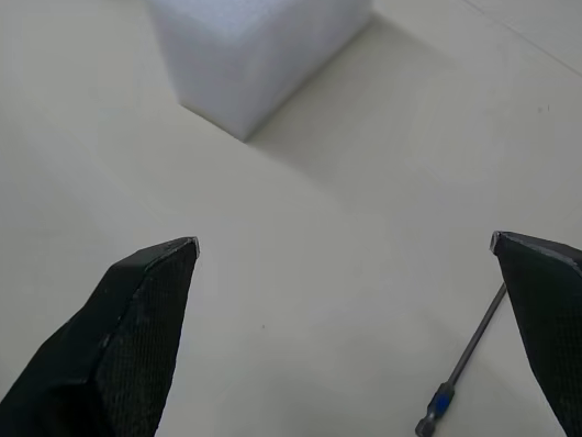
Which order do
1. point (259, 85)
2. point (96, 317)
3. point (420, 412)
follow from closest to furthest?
point (96, 317) → point (420, 412) → point (259, 85)

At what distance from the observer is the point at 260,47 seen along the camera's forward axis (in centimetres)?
21.8

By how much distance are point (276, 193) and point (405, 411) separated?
0.420 ft

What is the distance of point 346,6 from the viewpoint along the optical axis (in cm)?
26.6

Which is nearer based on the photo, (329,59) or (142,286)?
(142,286)

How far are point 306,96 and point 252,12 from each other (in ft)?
0.252

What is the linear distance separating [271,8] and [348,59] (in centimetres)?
9.3

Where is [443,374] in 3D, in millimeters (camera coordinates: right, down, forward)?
(68, 70, 193)

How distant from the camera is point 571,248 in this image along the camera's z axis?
0.259ft

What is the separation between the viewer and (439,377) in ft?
0.631

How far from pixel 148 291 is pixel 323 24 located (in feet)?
0.747

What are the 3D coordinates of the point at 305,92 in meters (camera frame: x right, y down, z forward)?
(0.010, -0.081, 0.278)

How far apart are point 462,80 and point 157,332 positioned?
278 millimetres

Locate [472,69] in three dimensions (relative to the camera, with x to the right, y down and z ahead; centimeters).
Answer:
(12.6, -10.4, 29.3)

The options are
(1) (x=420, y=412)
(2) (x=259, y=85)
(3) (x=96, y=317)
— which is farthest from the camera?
(2) (x=259, y=85)

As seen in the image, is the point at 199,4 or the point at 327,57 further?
the point at 327,57

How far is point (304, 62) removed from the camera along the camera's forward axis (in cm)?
26.5

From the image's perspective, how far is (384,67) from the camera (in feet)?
0.947

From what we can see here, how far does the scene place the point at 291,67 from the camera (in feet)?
0.840

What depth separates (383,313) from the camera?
8.17 inches

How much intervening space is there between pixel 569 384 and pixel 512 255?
28mm

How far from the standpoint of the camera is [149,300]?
74mm
